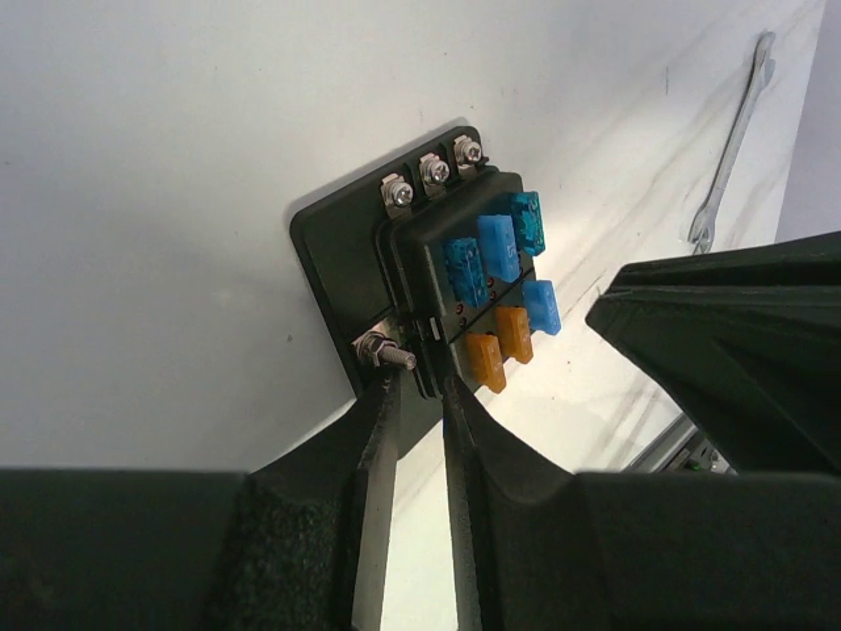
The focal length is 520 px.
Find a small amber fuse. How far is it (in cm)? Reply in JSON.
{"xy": [482, 347], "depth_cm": 14.1}
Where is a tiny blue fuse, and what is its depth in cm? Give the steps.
Position in the image: (527, 217)
Edges: (523, 192), (532, 256)
Size in the image = sqrt((532 - 523)^2 + (256 - 192)^2) = 65 px
True size ≈ 1.8 cm
Distance from the camera = focal length * true size / size in the image = 520 * 1.8 / 65 = 14.4 cm
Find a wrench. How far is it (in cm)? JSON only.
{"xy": [702, 233], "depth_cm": 33.7}
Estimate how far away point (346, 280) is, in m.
0.131
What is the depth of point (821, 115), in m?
0.492
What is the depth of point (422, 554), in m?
0.197
